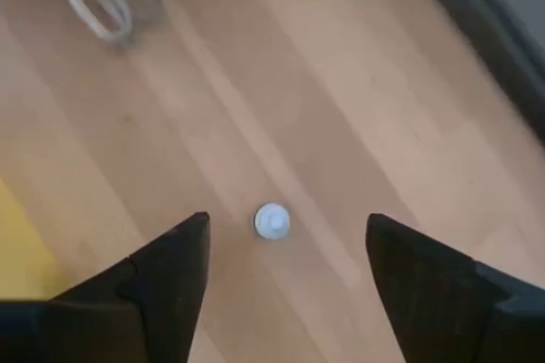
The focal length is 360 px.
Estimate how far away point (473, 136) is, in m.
0.226
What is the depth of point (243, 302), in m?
0.204
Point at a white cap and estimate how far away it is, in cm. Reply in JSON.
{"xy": [273, 214], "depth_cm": 20.5}
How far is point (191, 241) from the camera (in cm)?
8.6
